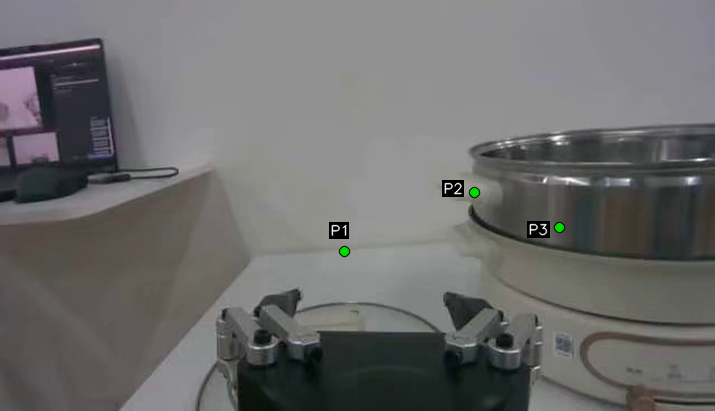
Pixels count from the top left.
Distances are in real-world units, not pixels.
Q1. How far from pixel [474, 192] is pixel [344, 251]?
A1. 17.4 inches

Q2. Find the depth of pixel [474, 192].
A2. 13.7 inches

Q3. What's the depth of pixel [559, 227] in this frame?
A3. 11.8 inches

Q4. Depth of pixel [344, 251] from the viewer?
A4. 29.7 inches

